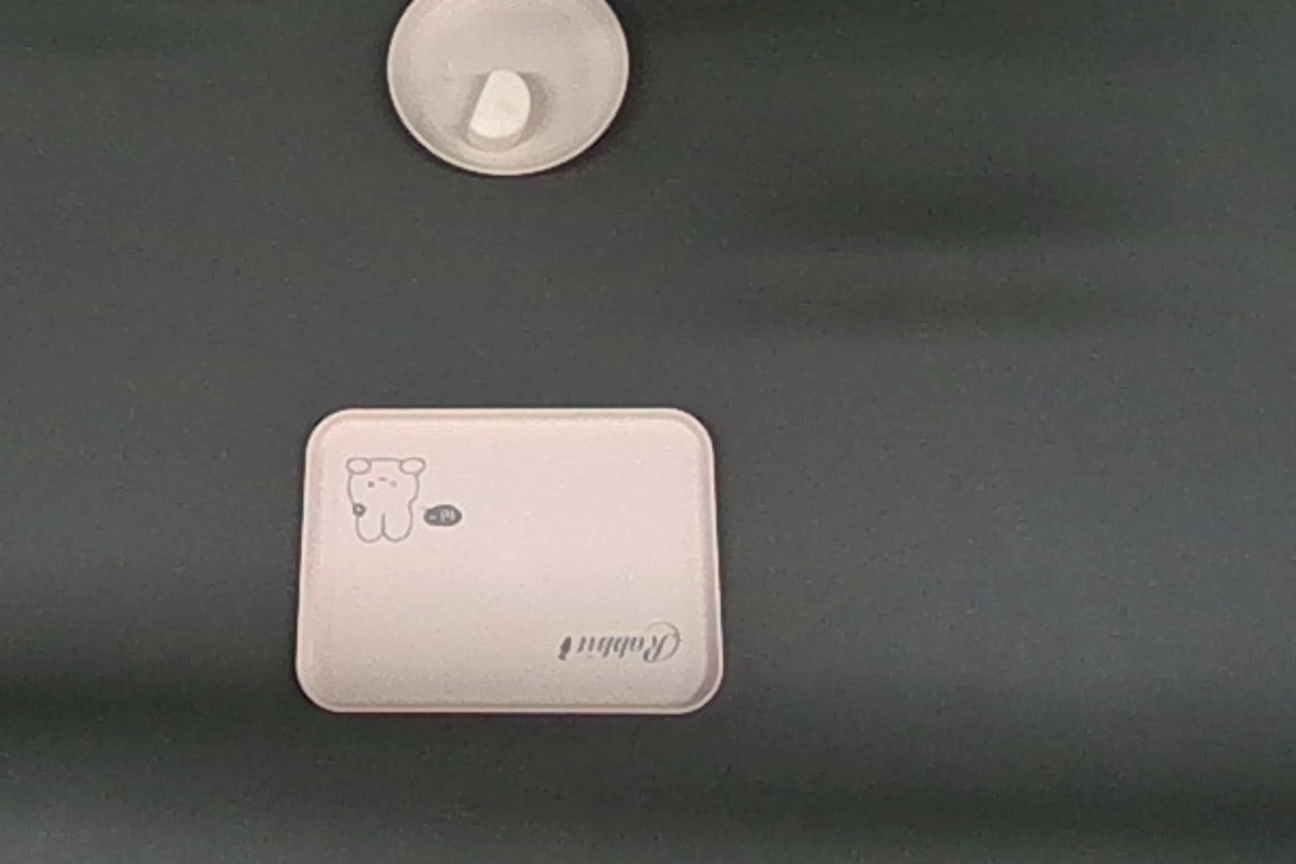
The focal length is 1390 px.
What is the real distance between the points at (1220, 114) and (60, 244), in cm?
94.1
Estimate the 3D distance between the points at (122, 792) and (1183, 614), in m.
0.76
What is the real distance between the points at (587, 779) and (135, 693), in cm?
32.8
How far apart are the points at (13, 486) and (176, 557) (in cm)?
14.0
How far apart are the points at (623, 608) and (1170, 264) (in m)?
0.50
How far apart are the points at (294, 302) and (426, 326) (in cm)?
10.8
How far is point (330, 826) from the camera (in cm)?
97.1
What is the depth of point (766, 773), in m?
0.97
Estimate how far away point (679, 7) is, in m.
1.18
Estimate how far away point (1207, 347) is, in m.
1.06
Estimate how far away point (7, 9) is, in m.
1.21
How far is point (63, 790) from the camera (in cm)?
98.4
